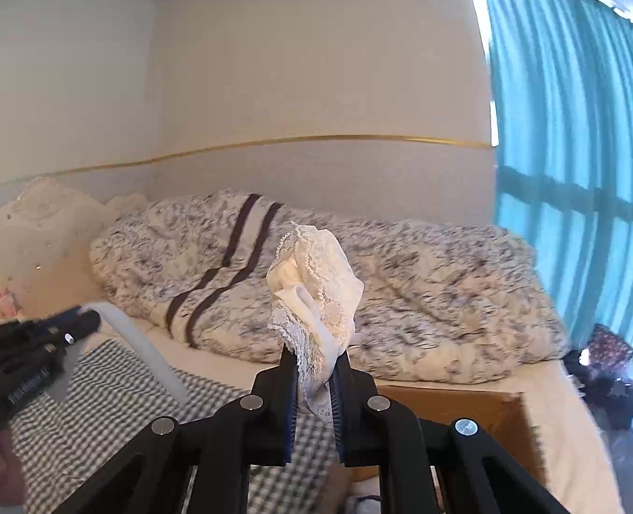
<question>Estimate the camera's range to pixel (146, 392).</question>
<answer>0.505 m</answer>
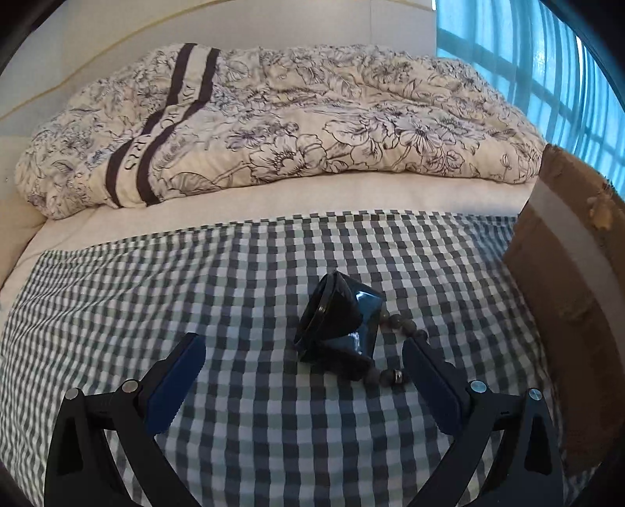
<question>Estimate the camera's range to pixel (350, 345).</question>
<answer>0.138 m</answer>
